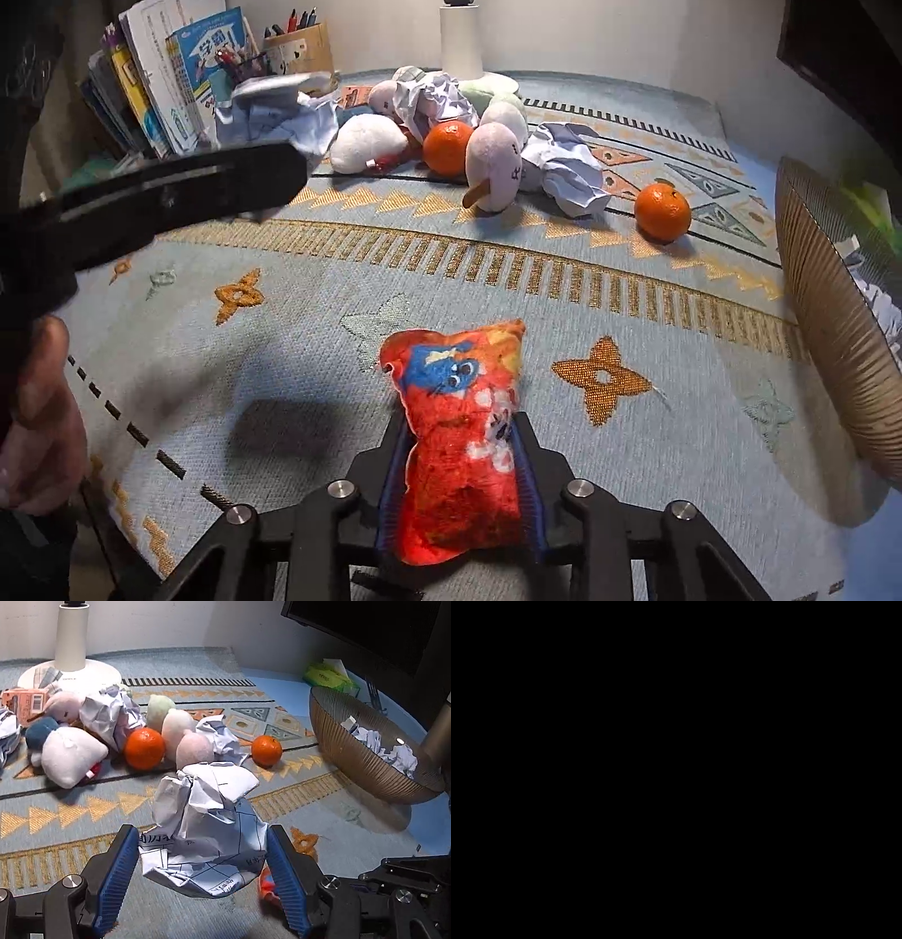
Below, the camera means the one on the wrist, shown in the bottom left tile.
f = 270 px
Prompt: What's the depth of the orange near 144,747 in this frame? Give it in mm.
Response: about 239 millimetres

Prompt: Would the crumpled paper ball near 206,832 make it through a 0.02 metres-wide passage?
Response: nope

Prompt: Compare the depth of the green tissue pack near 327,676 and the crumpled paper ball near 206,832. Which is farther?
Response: the green tissue pack

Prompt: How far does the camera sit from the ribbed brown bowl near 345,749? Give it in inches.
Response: about 11.2 inches

